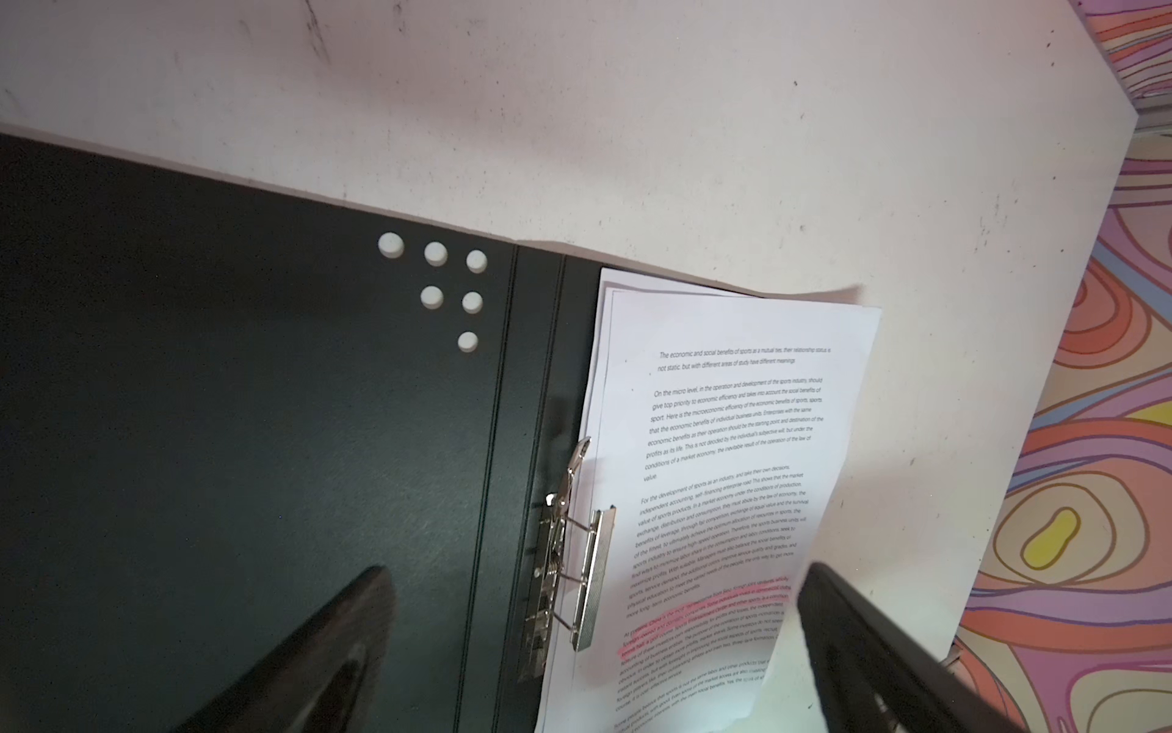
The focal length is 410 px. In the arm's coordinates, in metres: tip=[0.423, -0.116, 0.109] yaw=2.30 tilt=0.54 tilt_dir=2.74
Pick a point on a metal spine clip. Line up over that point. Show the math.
Metal spine clip: pixel (555, 525)
Going straight down, the gripper lands at: (478, 438)
Gap right in the picture ≈ 0.032 m
Gap up in the picture ≈ -0.046 m
Picture right, in the arm's axes = (cos(yaw), sin(yaw)) = (cos(2.30), sin(2.30)) = (-0.666, 0.746)
Picture up, in the arm's axes = (-sin(yaw), cos(yaw)) = (-0.746, -0.666)
Move = gap right × picture right + gap up × picture up = 0.032 × (-0.666, 0.746) + (-0.046) × (-0.746, -0.666) = (0.013, 0.055) m
Target = tip + move = (0.423, -0.116) + (0.013, 0.055) = (0.436, -0.061) m
Distance to move = √(0.013² + 0.055²) = 0.057 m
Lined up to begin with (within 0.02 m)? 0.057 ≥ 0.02, so no
